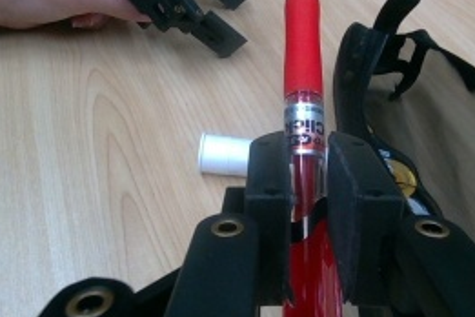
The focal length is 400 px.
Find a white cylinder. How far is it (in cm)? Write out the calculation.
Pixel: (224, 153)
Edges: (222, 174), (226, 138)
Span in the image = sqrt((226 - 222)^2 + (174 - 138)^2) = 36 px
Physical span: about 2.3 cm
Depth = focal length * physical span / span in the image = 400 * 2.3 / 36 = 25.6 cm
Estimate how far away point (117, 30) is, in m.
0.337
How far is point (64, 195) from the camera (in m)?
0.240
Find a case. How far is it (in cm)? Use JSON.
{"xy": [463, 141], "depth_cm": 29.4}
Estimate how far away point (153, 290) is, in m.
0.068
